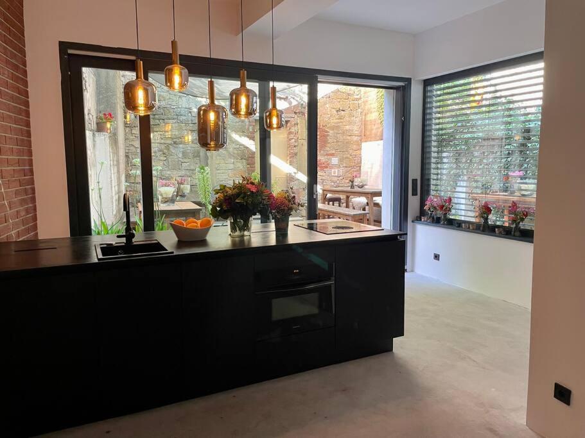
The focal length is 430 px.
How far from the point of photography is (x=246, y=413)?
2453 millimetres

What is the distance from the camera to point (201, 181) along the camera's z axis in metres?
4.32

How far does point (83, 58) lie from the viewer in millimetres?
3660

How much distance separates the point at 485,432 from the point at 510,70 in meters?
3.56

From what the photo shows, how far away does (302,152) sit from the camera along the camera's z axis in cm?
476

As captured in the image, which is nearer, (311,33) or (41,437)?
(41,437)

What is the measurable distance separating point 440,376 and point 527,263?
1925 mm

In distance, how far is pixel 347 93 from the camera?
33.6 ft

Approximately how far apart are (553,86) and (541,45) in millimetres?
2299

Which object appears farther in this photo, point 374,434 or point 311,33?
point 311,33

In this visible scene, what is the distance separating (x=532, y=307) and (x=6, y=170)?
344cm

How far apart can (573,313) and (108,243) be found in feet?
8.59

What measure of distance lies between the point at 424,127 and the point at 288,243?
11.3ft

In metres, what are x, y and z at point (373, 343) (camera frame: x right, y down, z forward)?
(0.60, 0.93, 3.18)

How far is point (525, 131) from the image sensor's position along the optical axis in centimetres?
419

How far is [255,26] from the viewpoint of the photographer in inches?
157

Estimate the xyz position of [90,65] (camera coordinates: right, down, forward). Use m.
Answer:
(-1.75, -1.33, 3.70)

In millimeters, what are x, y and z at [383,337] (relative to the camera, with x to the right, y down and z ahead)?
(686, 893, 3209)

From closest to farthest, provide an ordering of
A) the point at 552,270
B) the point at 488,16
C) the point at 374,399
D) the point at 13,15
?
the point at 552,270, the point at 374,399, the point at 13,15, the point at 488,16

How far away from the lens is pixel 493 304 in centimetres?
433

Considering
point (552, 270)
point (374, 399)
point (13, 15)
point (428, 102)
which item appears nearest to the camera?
point (552, 270)

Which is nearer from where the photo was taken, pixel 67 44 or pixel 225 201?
pixel 225 201

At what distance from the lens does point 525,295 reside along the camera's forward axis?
4.22 m
